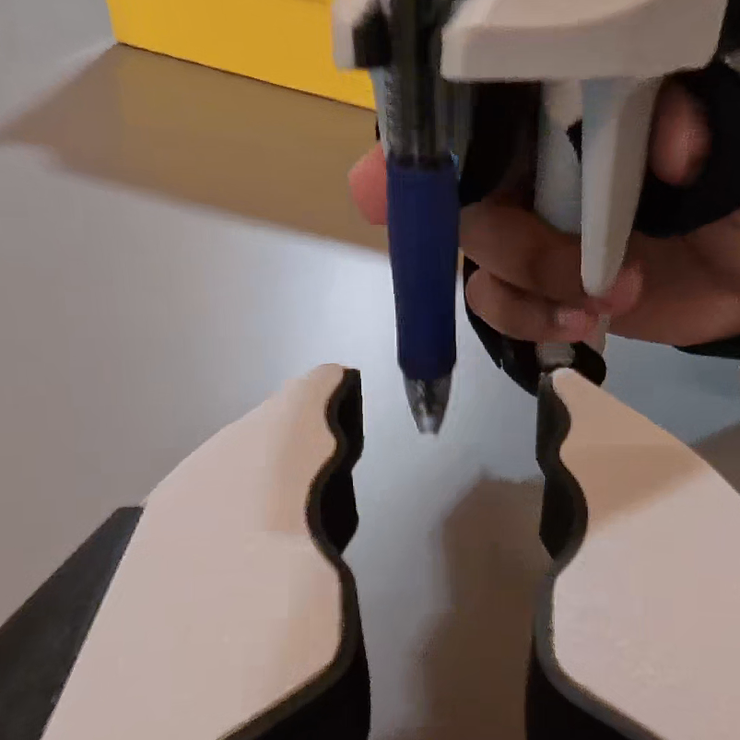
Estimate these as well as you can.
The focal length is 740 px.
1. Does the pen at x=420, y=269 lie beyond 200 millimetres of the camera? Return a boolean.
false
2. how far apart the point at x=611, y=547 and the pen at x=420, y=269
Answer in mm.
approx 55 millimetres
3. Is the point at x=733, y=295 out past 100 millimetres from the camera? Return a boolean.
true
